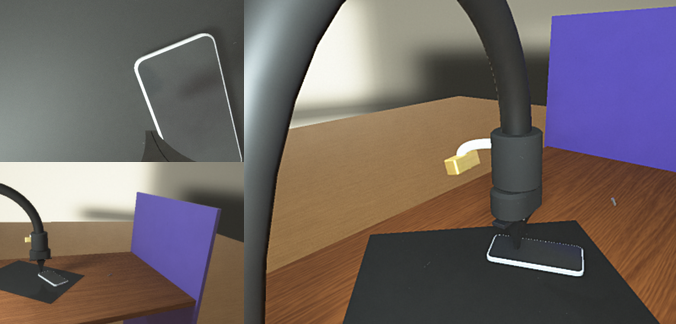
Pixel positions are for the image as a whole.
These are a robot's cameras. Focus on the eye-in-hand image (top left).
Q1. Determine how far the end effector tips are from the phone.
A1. From the fingertips, the distance to the phone comes to 5.6 centimeters.

